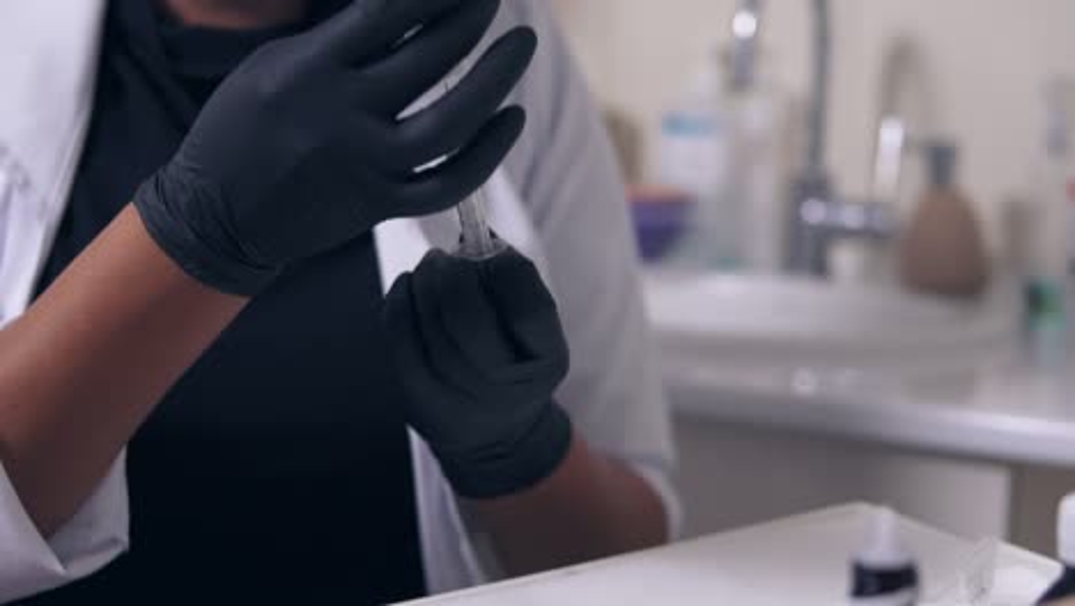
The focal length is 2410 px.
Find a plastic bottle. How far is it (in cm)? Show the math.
Location: (945, 235)
Endpoints: (938, 141), (947, 294)
Size in the image = sqrt((947 - 938)^2 + (294 - 141)^2) = 153 px
Actual size: about 14.5 cm
Distance from the camera = focal length * actual size / size in the image = 2410 * 14.5 / 153 = 228.4 cm
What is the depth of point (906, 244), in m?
2.32
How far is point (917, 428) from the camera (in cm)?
196.3
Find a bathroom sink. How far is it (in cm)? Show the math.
Location: (821, 324)
Endpoints: (651, 315), (1014, 333)
Size in the image = sqrt((1014 - 651)^2 + (333 - 315)^2) = 363 px
Actual size: about 32.9 cm
Distance from the camera = focal length * actual size / size in the image = 2410 * 32.9 / 363 = 218.4 cm
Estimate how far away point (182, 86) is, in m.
1.76
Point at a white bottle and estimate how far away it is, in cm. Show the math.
Location: (701, 171)
Endpoints: (699, 70), (710, 267)
Size in the image = sqrt((710 - 699)^2 + (267 - 70)^2) = 197 px
Actual size: about 19.7 cm
Distance from the camera = focal length * actual size / size in the image = 2410 * 19.7 / 197 = 241.0 cm
